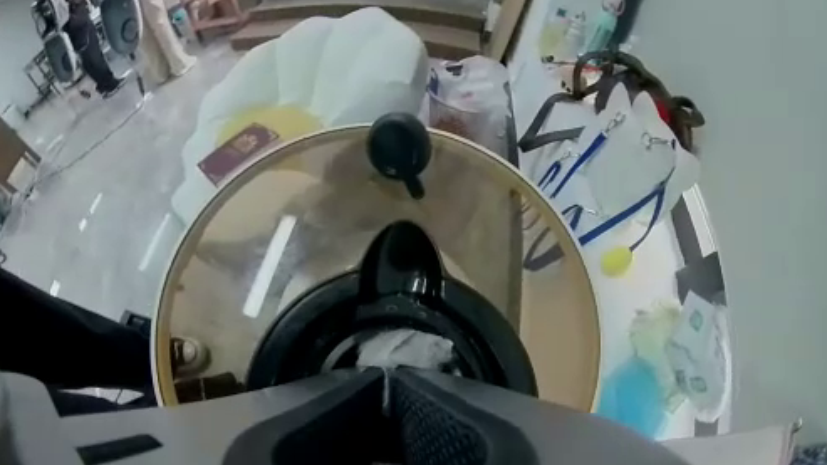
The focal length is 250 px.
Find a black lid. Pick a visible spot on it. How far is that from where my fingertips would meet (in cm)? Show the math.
Where the fingertips would meet: at (371, 364), depth ≈ 10.7 cm
Black lid: at (398, 146), depth ≈ 32.5 cm
Ahead = object depth - fingertip depth = 32.5 - 10.7 = 21.8 cm
Right of the fingertips ≈ 2.1 cm
Down from the fingertips ≈ -18.4 cm
Total distance = √(ahead² + right² + down²) = √(21.8² + 2.1² + (-18.4)²) = 28.6 cm
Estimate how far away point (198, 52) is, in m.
1.630
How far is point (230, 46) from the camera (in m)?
1.531
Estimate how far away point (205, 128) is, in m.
0.769
